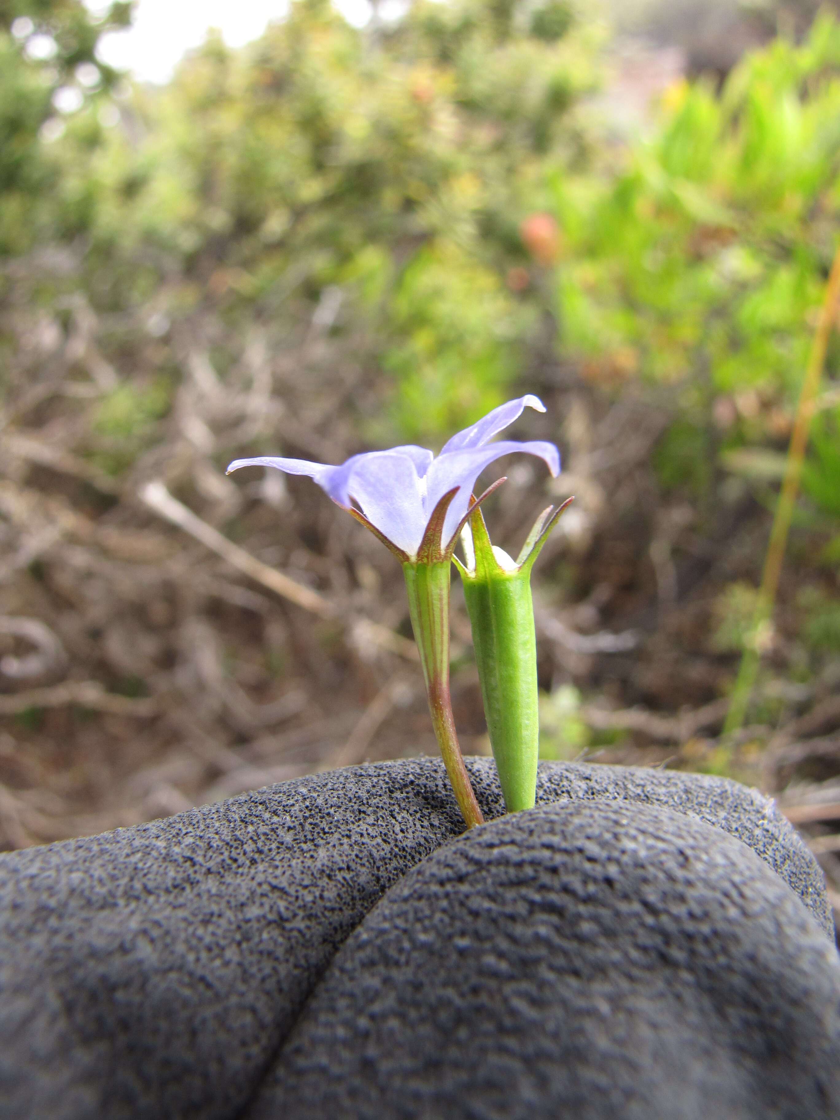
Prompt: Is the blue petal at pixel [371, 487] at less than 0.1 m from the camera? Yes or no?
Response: Yes

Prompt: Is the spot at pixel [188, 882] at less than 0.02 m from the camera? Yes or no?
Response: No

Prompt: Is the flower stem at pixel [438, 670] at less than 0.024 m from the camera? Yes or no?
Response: No

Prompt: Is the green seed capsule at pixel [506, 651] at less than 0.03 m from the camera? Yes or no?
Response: No

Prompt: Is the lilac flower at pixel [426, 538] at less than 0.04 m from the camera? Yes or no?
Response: No

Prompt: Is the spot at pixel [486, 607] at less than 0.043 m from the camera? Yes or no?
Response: No

